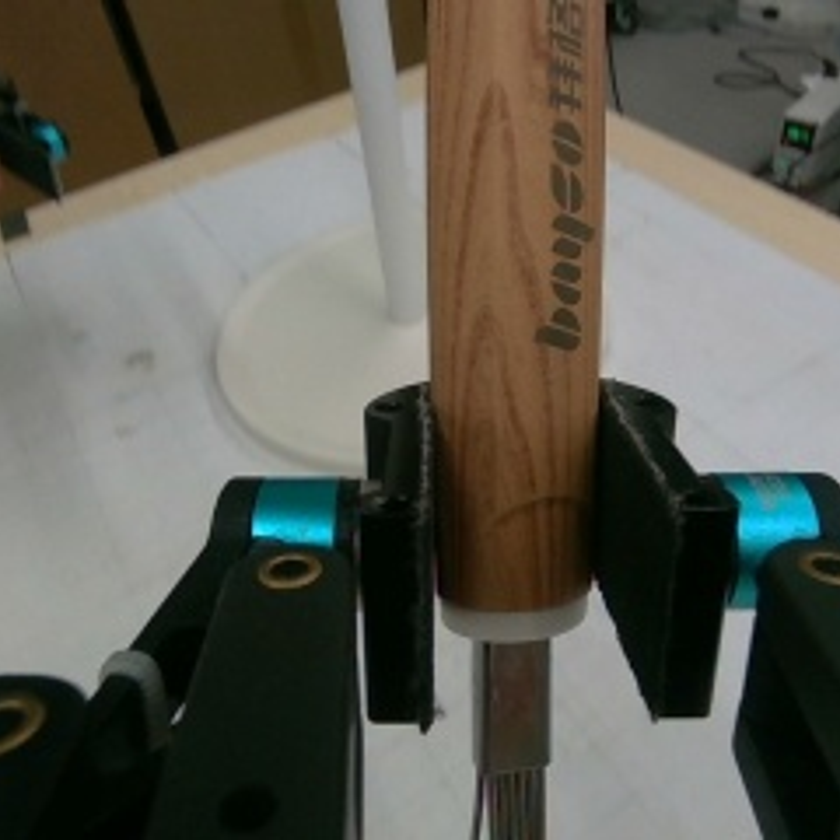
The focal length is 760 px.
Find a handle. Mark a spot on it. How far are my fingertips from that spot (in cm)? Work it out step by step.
Where the fingertips would meet: pixel (492, 463), depth ≈ 11.2 cm
Handle: pixel (512, 50), depth ≈ 8.6 cm
Forward = object depth - fingertip depth = 8.6 - 11.2 = -2.6 cm
Right of the fingertips ≈ 0.0 cm
Down from the fingertips ≈ -4.8 cm
Straight-line distance = √(forward² + right² + down²) = √((-2.6)² + 0.0² + (-4.8)²) = 5.5 cm
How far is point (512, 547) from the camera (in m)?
0.093
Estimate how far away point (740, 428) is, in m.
0.339
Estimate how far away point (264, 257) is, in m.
0.482
